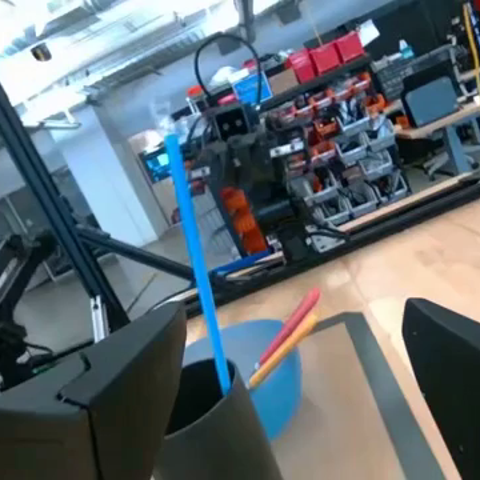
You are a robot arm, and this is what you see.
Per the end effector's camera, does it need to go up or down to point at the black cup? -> down
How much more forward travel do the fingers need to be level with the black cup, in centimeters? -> 8.3
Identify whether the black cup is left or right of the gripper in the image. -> left
